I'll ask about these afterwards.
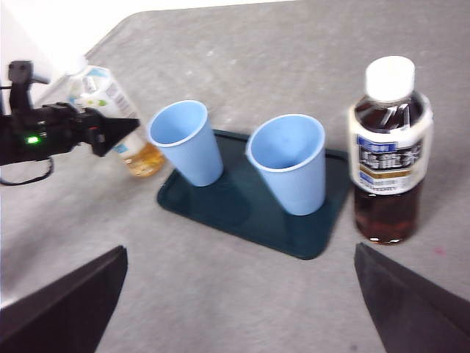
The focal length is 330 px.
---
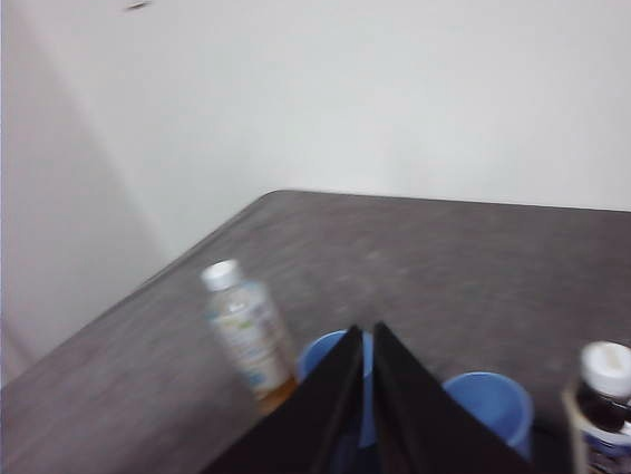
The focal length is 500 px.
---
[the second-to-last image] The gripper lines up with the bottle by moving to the right.
